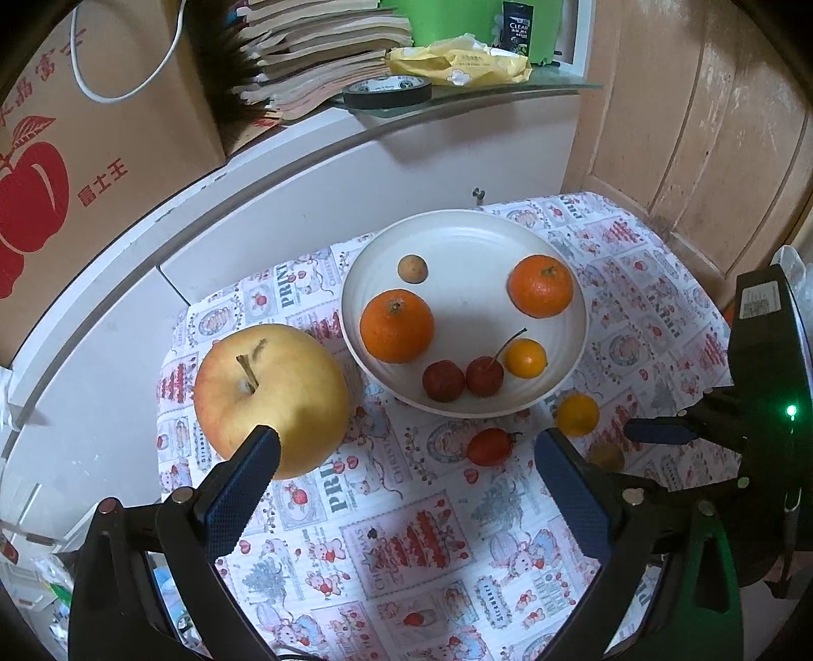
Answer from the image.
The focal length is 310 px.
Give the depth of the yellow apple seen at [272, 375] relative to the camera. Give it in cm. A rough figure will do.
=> The camera is 14 centimeters from the yellow apple seen at [272, 375].
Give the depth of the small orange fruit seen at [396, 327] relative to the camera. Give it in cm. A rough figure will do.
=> The camera is 20 centimeters from the small orange fruit seen at [396, 327].
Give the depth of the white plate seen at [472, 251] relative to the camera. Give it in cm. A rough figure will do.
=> The camera is 27 centimeters from the white plate seen at [472, 251].
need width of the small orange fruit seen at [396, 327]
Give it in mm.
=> Looks like 50 millimeters.
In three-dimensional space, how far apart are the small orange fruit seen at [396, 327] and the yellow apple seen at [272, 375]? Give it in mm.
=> Straight line: 86 millimeters.
